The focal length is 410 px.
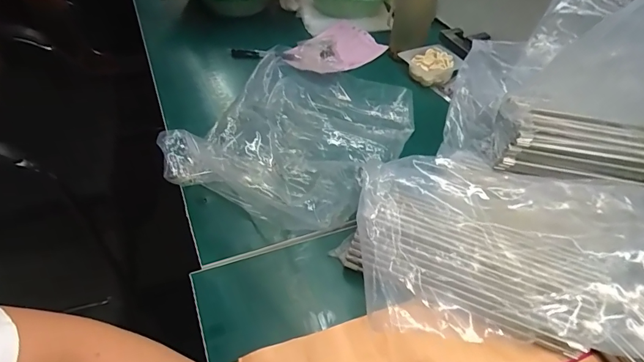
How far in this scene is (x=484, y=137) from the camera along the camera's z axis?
1.687 ft

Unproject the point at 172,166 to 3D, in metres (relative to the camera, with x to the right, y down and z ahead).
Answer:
(-0.185, -0.018, 0.498)

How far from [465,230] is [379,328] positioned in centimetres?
12.5

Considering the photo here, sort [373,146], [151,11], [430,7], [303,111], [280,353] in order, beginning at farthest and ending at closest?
[151,11] > [430,7] > [303,111] > [373,146] > [280,353]

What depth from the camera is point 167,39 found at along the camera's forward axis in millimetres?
924

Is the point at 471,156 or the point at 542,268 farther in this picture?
the point at 471,156

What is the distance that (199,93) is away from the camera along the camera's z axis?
0.678 m

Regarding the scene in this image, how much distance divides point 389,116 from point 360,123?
0.046 metres

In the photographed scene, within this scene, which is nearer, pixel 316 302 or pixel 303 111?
pixel 316 302

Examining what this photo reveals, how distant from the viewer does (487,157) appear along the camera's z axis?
50.0 centimetres

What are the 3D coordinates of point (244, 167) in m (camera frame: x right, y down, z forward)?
(-0.106, -0.019, 0.550)

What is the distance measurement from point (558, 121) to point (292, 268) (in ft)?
1.075

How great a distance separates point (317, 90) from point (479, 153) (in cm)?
30.6

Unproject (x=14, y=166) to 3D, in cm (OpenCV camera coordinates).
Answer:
(-61.1, -2.8, 79.5)

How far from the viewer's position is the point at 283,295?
43.1 centimetres

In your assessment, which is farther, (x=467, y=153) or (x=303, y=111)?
(x=303, y=111)

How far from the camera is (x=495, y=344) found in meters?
0.399

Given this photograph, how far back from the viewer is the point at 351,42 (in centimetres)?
80.4

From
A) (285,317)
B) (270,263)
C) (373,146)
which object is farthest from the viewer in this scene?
(373,146)

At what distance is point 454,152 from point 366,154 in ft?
0.409

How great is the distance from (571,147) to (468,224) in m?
0.148

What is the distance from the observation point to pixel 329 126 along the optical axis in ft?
2.002

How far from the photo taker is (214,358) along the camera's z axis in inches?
14.76
